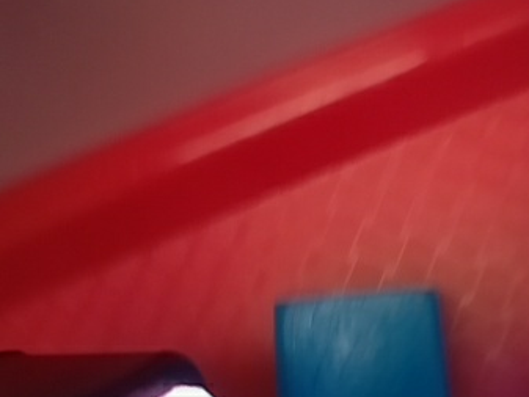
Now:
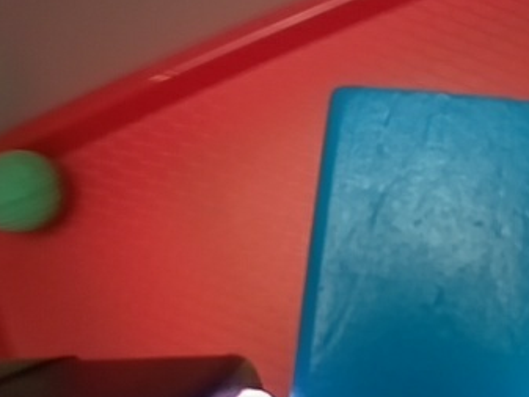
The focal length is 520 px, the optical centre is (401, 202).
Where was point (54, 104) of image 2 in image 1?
out of view
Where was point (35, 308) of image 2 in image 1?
out of view
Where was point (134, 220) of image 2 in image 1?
out of view
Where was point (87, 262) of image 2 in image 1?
out of view
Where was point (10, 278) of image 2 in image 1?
out of view
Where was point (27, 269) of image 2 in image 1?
out of view
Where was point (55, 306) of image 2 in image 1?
out of view
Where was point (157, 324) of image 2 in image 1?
out of view
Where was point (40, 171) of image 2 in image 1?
out of view
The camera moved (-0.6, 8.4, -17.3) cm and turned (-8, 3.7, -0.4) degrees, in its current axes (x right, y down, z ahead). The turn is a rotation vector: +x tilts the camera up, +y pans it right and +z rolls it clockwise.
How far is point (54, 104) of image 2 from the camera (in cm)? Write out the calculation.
In image 1: out of view, so can't triangulate
Depth by eye ≈ 27.0 cm
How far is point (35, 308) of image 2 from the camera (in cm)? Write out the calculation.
In image 1: out of view, so can't triangulate
Depth by eye ≈ 26.8 cm
